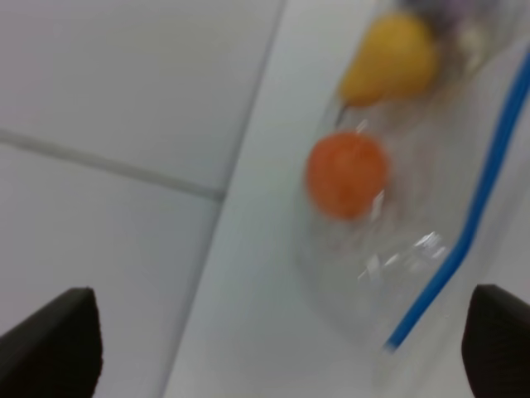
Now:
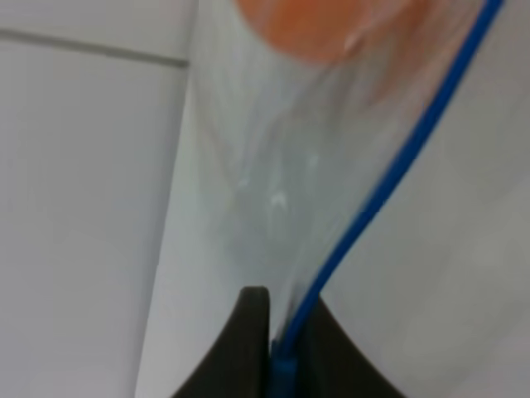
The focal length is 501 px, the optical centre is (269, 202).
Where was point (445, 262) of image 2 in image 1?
[387, 327]
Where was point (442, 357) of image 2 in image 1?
[389, 371]
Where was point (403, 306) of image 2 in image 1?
[369, 352]
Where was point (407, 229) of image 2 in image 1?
[368, 315]
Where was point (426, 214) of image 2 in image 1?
[376, 307]
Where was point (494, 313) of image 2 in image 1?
[409, 345]
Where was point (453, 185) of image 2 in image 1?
[387, 293]
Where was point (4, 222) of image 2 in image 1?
hidden
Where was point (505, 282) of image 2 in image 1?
[412, 330]
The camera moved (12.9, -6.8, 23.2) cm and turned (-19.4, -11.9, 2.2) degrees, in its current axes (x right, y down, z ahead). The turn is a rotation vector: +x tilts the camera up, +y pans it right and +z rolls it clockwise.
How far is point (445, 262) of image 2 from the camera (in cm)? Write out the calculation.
Same point in image 1: (387, 327)
Lens distortion: small
With the camera's turn undone = (387, 327) rotated by (19.4, 11.9, -2.2) degrees = (502, 150)
Shift in y = 150 - 262 = -112 px
Pixels from centre = 150 - 202 = -52 px
Depth = (focal length * move down - pixels from centre * move ahead) / shift = (501 * (-6.8) - (-52) * 23.2) / (-112) = (-3406.8 - (-1206.4)) / (-112) = -2200.4 / (-112) = 19.6 cm
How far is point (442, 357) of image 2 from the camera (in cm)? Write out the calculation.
Same point in image 1: (389, 371)
Lens distortion: small
With the camera's turn undone = (389, 371) rotated by (19.4, 11.9, -2.2) degrees = (501, 194)
Shift in y = 194 - 357 = -163 px
Pixels from centre = 194 - 202 = -8 px
Depth = (focal length * move down - pixels from centre * move ahead) / shift = (501 * (-6.8) - (-8) * 23.2) / (-163) = (-3406.8 - (-185.6)) / (-163) = -3221.2 / (-163) = 19.8 cm
